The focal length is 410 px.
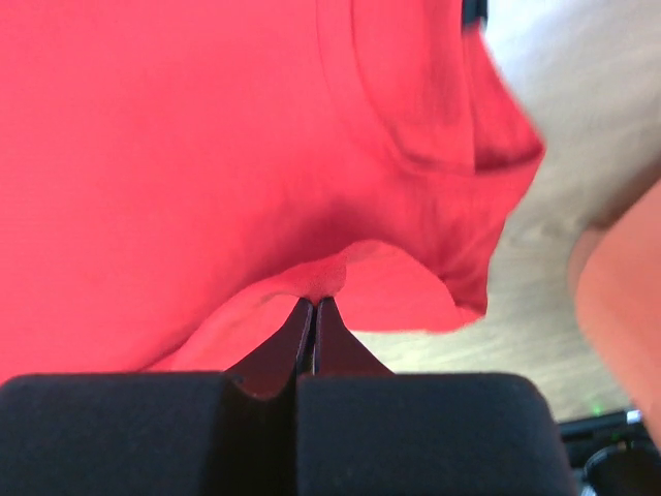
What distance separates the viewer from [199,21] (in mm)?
200

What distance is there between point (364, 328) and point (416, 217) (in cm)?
8.0

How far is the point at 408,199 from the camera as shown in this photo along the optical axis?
0.24 meters

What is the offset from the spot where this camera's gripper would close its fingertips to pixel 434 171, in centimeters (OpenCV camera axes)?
(6.2, -6.4, 7.6)

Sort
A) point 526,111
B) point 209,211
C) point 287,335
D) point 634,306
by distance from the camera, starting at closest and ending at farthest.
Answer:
point 287,335
point 634,306
point 526,111
point 209,211

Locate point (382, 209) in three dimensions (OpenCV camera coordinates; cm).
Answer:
(2.9, -2.4, 24.3)

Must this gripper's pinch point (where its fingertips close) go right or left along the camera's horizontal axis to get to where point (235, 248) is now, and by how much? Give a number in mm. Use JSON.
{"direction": "left", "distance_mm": 56}

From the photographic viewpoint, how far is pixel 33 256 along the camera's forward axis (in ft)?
0.85

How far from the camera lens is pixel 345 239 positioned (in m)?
0.25

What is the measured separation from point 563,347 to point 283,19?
0.29m

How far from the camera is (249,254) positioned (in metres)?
0.26

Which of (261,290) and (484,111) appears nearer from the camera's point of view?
(484,111)

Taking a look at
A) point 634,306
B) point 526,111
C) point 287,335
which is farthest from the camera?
point 526,111

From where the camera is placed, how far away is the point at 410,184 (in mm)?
235

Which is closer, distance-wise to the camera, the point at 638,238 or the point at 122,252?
the point at 638,238

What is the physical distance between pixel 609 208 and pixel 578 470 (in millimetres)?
245

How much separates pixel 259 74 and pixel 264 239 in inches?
3.76

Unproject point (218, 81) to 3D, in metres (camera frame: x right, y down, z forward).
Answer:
(-0.060, -0.089, 0.212)

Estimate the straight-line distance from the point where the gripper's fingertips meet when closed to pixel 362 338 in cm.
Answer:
15.7

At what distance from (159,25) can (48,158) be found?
0.10 metres

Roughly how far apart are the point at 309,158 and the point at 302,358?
16.0 cm

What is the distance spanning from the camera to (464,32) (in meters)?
0.19

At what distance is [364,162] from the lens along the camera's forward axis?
0.23 metres

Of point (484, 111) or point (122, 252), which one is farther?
point (122, 252)

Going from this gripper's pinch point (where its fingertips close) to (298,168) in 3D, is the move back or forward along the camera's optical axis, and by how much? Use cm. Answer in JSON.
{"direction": "forward", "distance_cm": 8.5}

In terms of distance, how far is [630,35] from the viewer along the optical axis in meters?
0.20

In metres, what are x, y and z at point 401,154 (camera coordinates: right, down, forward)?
(0.038, -0.053, 0.224)
